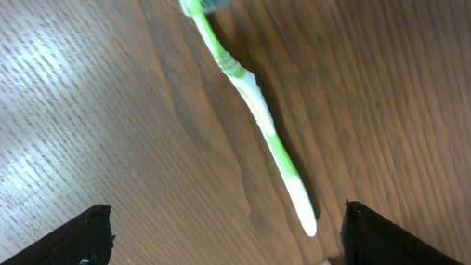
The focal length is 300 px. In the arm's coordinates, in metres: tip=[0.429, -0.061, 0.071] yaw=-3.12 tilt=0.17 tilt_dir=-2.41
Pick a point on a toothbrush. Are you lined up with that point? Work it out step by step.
Toothbrush: pixel (196, 5)
Spot straight below the gripper: (201, 123)
Gap right in the picture ≈ -0.003 m
Gap up in the picture ≈ 0.064 m
Picture right, in the arm's axes = (cos(yaw), sin(yaw)) = (cos(-3.12), sin(-3.12)) = (-1.000, -0.022)
Picture up, in the arm's axes = (-sin(yaw), cos(yaw)) = (0.022, -1.000)
Move = gap right * picture right + gap up * picture up = -0.003 * (-1.000, -0.022) + 0.064 * (0.022, -1.000) = (0.004, -0.064) m
Target = tip + move = (0.429, -0.061) + (0.004, -0.064) = (0.433, -0.125) m
Distance to move = sqrt(0.004^2 + (-0.064)^2) = 0.064 m
Lined up (within 0.02 m)? 0.064 >= 0.02, so no
